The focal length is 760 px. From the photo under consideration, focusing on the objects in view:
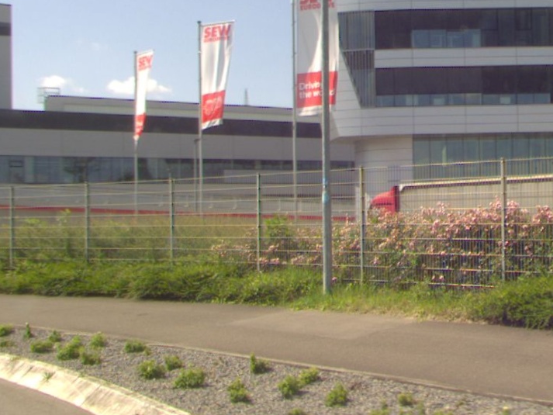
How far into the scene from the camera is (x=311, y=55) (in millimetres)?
24764

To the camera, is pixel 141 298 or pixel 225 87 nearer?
pixel 141 298

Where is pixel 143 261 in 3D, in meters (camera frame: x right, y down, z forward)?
(-2.42, 0.96, 14.92)

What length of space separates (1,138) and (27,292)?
6956cm

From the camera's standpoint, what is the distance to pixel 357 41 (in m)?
55.1

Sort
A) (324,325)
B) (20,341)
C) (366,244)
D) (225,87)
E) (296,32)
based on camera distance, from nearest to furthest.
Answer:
(324,325)
(20,341)
(366,244)
(296,32)
(225,87)

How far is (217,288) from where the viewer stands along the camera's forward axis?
12.7m

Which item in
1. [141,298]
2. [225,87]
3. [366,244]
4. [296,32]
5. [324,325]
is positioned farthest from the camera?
[225,87]

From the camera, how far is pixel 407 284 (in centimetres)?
1083

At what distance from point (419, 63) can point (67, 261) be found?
42.2 meters

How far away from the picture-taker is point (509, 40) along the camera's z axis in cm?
5298

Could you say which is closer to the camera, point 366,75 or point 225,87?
point 225,87

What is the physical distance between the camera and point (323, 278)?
38.5 feet

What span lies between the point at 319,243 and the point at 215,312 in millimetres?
2490

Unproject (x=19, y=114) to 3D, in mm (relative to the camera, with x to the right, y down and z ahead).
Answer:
(-25113, -8998, 81529)

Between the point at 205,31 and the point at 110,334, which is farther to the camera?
the point at 205,31

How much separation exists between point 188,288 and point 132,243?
2894 millimetres

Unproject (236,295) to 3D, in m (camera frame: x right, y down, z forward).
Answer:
(-0.58, 1.34, 12.33)

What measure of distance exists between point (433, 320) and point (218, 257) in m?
5.14

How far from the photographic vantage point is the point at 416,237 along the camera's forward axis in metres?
10.8

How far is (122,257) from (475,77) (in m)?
42.7

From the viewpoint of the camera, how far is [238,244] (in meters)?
13.5

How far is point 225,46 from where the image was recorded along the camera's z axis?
30.4 metres
